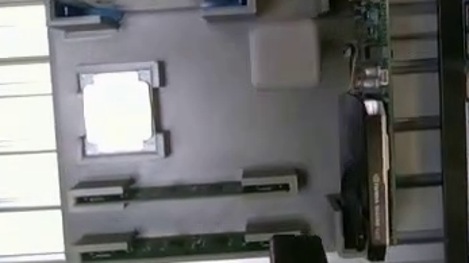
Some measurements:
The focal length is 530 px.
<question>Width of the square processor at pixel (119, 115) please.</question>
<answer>around 0.048 meters</answer>
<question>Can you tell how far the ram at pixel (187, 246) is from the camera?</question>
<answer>around 0.349 meters</answer>
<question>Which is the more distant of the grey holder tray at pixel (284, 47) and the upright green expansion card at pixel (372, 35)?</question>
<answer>the upright green expansion card</answer>
